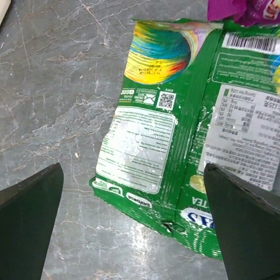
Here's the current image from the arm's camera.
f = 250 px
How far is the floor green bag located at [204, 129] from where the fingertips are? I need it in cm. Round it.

6

